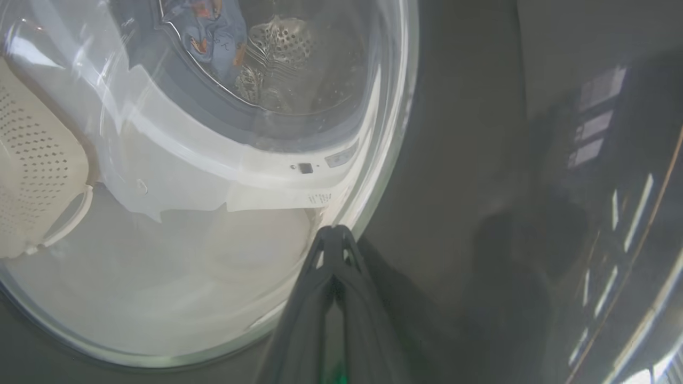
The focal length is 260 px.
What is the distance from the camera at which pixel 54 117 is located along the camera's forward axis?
332mm
